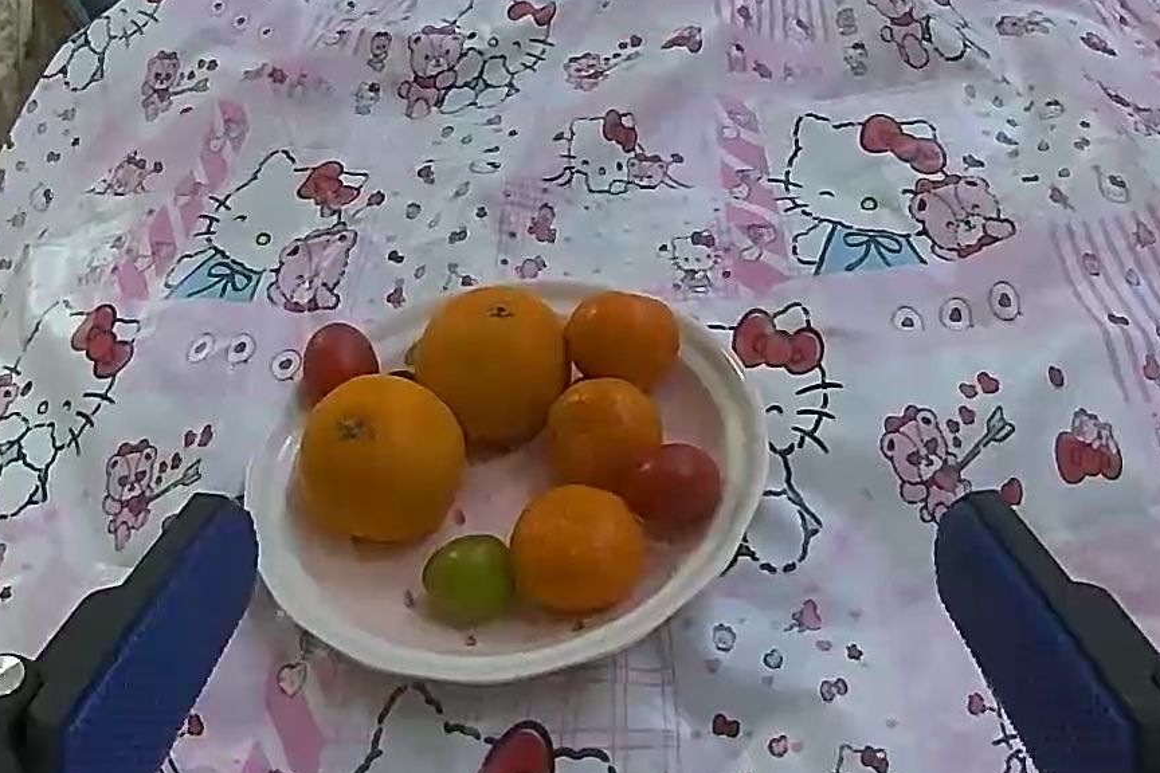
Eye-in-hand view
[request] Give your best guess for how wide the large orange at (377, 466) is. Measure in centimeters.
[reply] 5.9 cm
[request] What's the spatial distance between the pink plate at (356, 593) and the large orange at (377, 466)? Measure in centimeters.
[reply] 4.9 cm
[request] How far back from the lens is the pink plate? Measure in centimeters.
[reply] 27.2 cm
